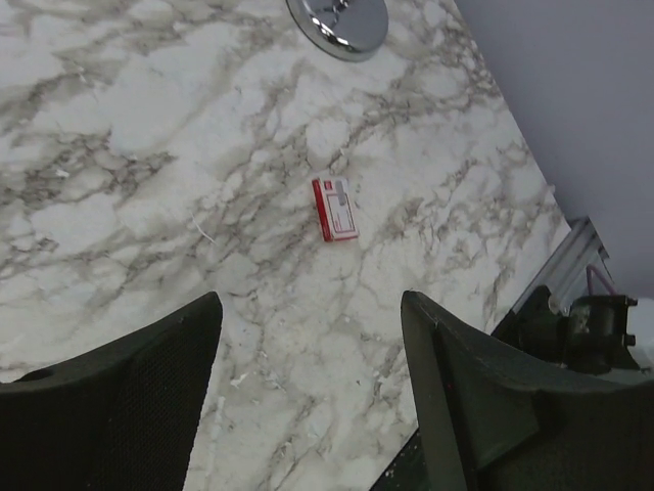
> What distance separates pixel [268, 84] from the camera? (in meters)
About 0.432 m from the camera.
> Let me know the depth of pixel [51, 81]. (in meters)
0.323 m from the camera.
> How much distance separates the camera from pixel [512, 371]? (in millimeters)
Around 74 mm.
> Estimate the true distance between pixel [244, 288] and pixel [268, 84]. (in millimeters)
Looks like 223 mm.
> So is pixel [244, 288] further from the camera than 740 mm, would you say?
No.
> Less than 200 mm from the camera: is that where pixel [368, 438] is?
No.
